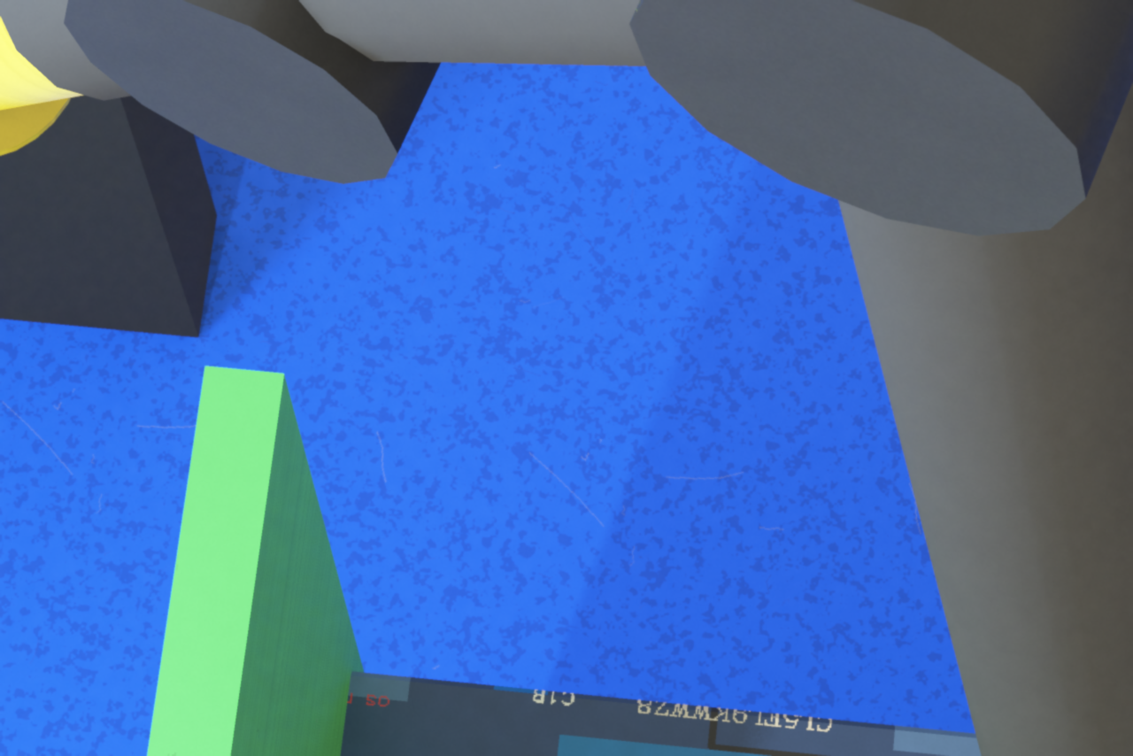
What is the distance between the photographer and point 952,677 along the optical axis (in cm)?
186.6

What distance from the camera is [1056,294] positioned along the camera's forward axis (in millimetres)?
580

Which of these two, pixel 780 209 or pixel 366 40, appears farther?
pixel 780 209

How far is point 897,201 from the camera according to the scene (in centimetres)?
52.5

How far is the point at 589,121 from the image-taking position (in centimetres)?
197.4

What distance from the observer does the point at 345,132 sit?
0.664 m

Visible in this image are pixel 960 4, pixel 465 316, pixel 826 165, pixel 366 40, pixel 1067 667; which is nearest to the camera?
pixel 960 4

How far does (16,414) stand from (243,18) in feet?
4.300

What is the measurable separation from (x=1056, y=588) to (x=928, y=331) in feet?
0.397

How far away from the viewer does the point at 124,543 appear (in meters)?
1.897

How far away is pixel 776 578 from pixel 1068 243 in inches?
52.19

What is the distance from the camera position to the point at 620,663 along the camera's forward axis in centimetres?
187.1

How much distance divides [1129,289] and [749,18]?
13.4 cm

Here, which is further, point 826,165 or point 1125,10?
point 826,165

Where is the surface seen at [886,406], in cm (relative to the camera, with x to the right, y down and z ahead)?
(17.2, 1.5, 191.6)

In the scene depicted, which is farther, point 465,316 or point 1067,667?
point 465,316

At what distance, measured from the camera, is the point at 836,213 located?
6.410 feet

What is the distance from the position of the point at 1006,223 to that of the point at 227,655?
39.2 cm

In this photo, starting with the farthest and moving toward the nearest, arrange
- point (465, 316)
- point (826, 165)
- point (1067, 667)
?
point (465, 316) > point (1067, 667) > point (826, 165)

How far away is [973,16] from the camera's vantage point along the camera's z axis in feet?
1.549

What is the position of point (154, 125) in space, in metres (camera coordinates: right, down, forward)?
(-0.199, -0.122, 1.728)

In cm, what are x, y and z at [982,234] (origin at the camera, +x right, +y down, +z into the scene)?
(6.1, -2.1, 52.3)

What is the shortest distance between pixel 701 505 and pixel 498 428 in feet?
0.382
